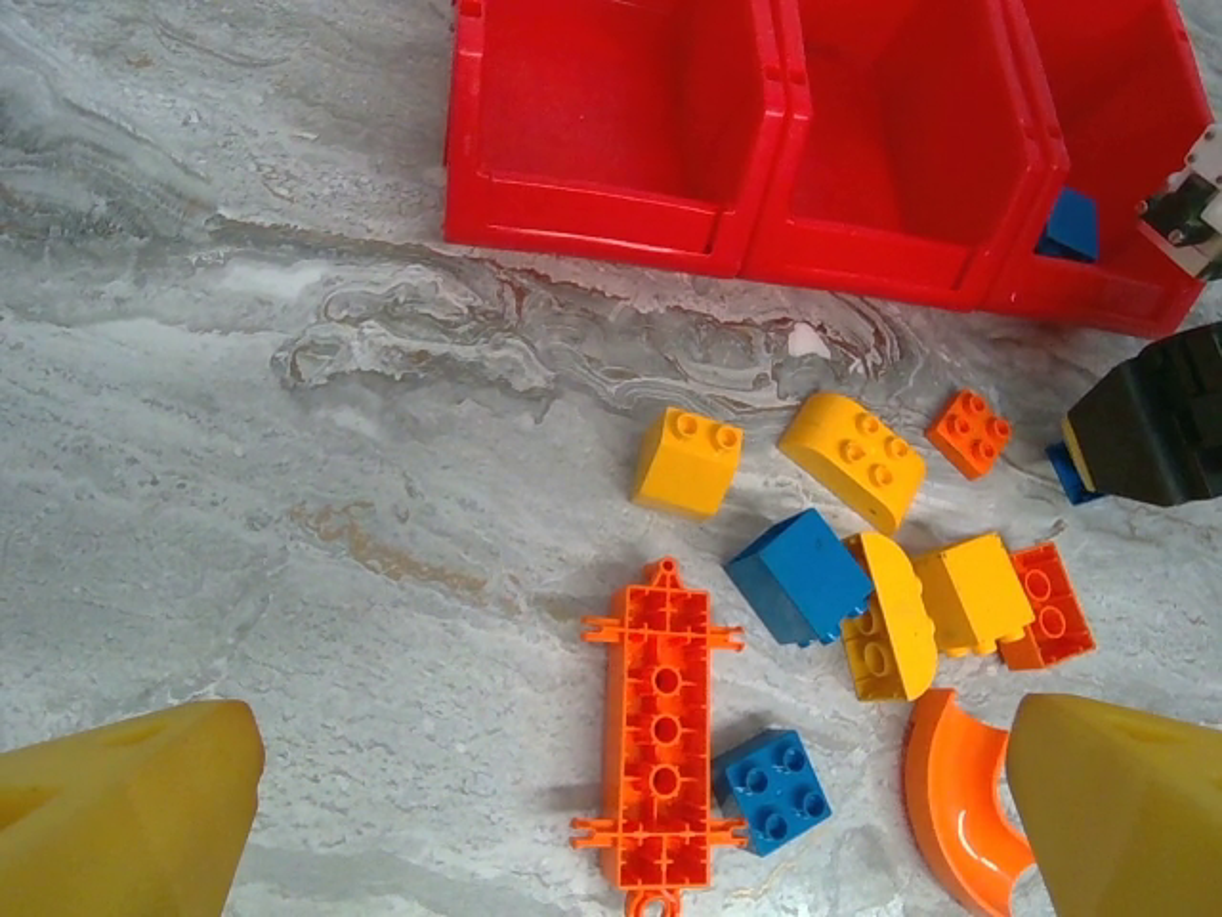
gripper aperture needed for the orange brick at 969,434? (in mm) -> roughly 33 mm
69 mm: is the small blue brick at 766,784 wider than that? (Y/N) -> N
Depth reading at the small blue brick at 766,784? (in mm) -> 258 mm from the camera.
